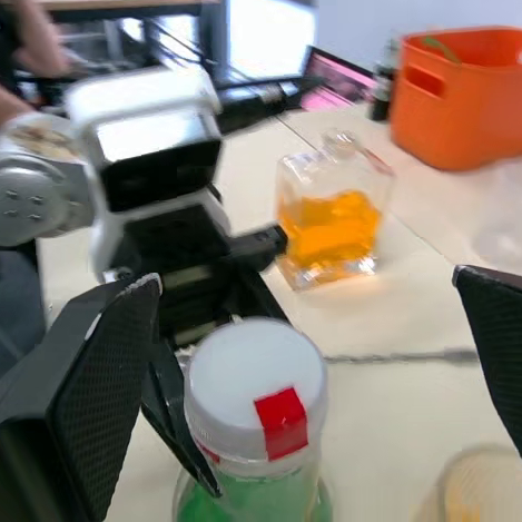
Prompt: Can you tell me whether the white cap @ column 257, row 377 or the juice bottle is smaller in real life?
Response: the white cap

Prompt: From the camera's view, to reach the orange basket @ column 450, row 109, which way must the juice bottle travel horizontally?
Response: right

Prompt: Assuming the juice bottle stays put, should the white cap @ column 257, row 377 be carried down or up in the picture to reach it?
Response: up

